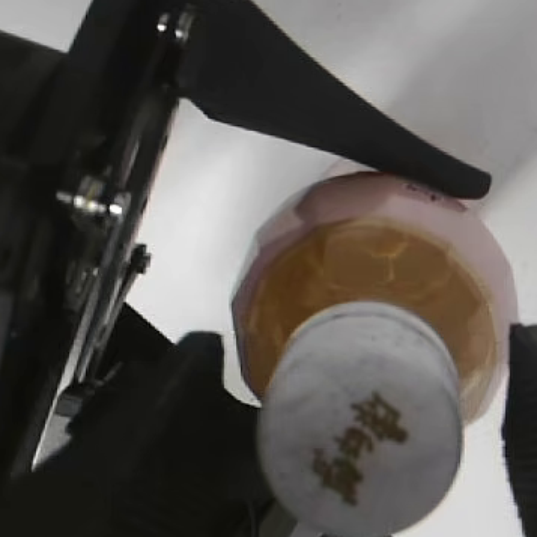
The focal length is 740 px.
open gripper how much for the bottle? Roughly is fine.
6 cm
